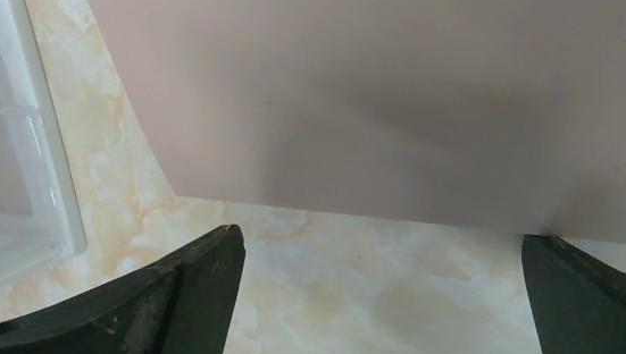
The spot at (561, 68) is how far from the camera?
11.3 centimeters
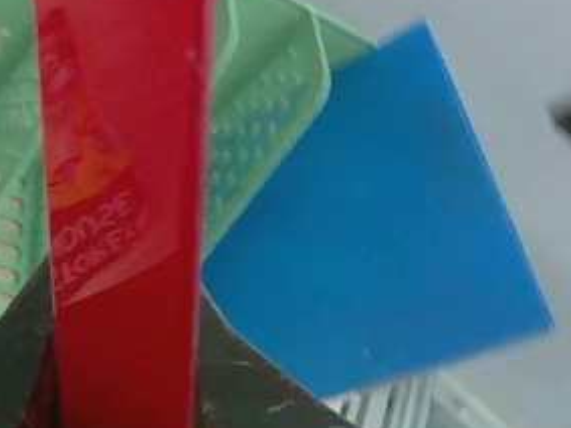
The spot at (210, 400) is how far from the camera?
8.9 centimeters
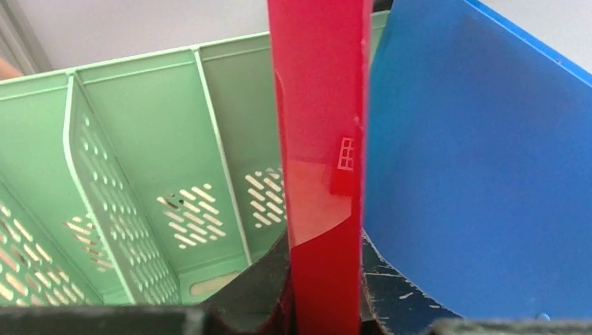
The spot at (186, 249) is how far from the camera?
45.6 centimeters
